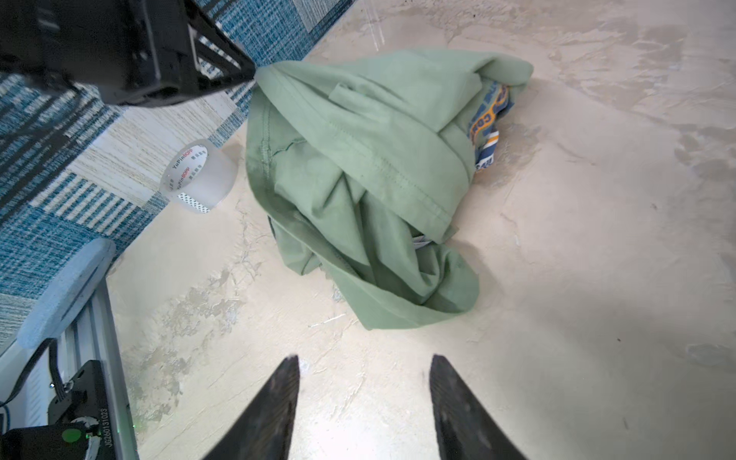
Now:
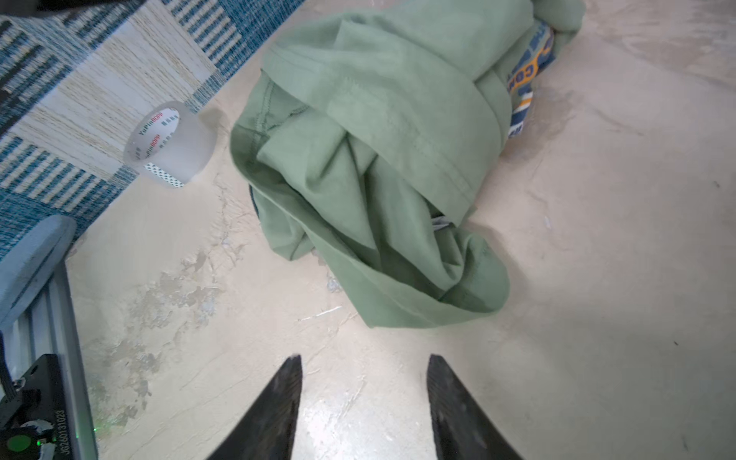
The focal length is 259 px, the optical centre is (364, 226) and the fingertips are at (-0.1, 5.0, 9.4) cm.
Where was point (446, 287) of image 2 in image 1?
[423, 293]
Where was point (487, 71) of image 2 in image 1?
[448, 124]
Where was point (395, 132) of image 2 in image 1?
[379, 172]
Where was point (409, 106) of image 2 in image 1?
[389, 152]
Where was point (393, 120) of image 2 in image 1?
[377, 162]
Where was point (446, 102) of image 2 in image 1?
[416, 149]
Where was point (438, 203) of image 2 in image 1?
[418, 225]
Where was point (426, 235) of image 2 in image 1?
[407, 251]
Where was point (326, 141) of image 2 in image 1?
[327, 178]
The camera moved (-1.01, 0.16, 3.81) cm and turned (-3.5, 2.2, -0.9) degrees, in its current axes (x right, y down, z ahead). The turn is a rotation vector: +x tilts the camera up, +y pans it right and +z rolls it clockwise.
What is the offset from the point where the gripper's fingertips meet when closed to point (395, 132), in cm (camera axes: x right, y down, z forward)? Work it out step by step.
In image 1: (379, 172)
Lens distortion: small, but non-square pixels can throw off triangulation
Depth by eye ≈ 13.3 cm
Right of the camera ≈ 1.6 cm
Down from the camera ≈ -4.5 cm
From the fingertips = (right, down, depth) - fingertips = (1.6, -4.5, 13.3) - (-0.1, 5.0, 9.4) = (1.7, -9.5, 3.9) cm
Is that point where the fingertips would close? no
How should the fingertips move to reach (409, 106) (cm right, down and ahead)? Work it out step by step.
In image 1: (389, 152)
Lens distortion: small
With the camera's turn undone = (389, 152) rotated by (3.5, -2.2, 0.9) degrees = (381, 135)
Parallax in y = 135 - 106 = 29 px
Pixels from centre = 135 - 226 = -91 px
Depth = (focal length × move down - pixels from centre × move ahead) / parallax = (259 × 0.16 - (-91) × 3.81) / 29 = (41.44 - (-346.71)) / 29 = 388.15 / 29 = 13.4 cm
Right of the camera ≈ 2.4 cm
Down from the camera ≈ -5.8 cm
From the fingertips = (right, down, depth) - fingertips = (2.4, -5.8, 13.4) - (-0.1, 5.0, 9.4) = (2.5, -10.8, 4.0) cm
Is that point where the fingertips would close? no
